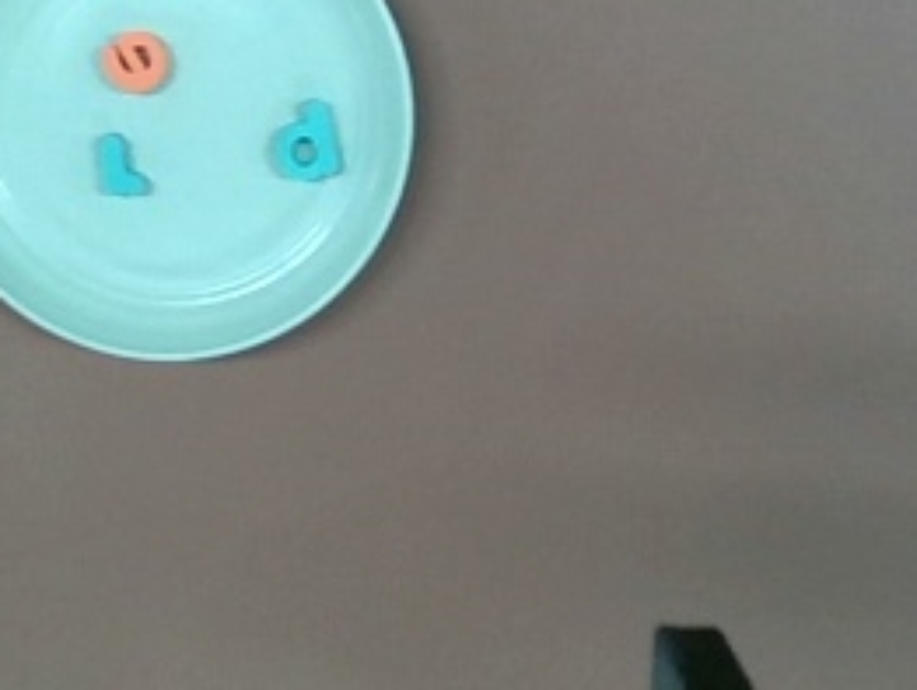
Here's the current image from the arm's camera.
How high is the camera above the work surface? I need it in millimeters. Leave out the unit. 560
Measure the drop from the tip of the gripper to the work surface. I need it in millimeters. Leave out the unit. 408
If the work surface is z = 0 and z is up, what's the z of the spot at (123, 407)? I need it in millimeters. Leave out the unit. 0
